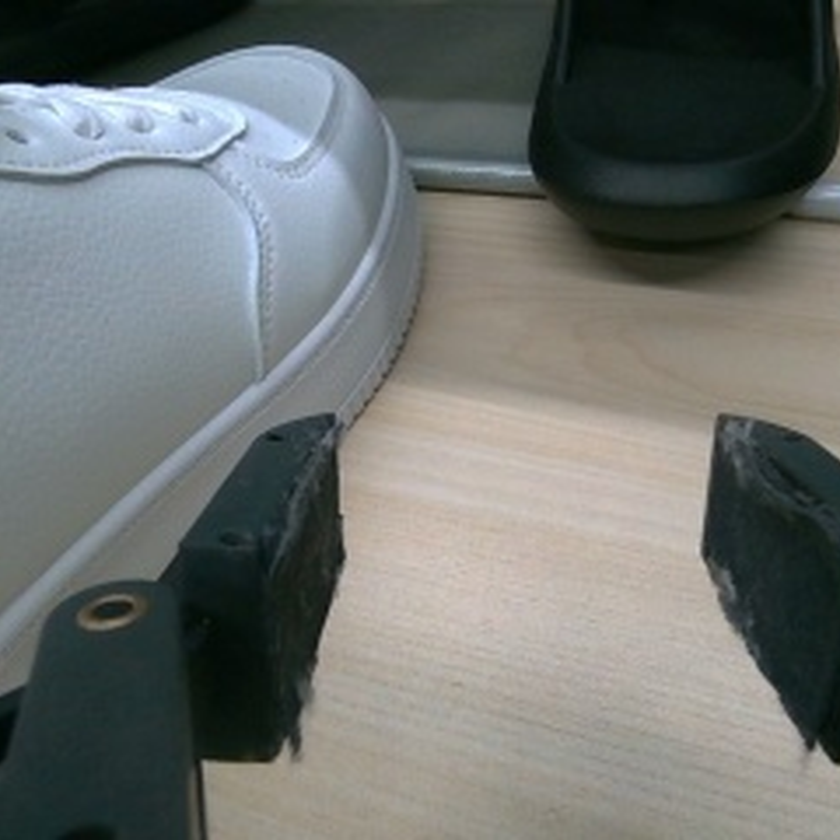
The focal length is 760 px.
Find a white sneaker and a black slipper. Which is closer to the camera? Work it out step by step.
White sneaker: at (57, 281), depth ~ 12.4 cm
Black slipper: at (687, 99), depth ~ 23.4 cm
Depths: 12.4 < 23.4
Answer: white sneaker
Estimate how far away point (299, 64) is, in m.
0.23
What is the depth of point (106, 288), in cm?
13.1
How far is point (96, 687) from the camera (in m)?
0.06
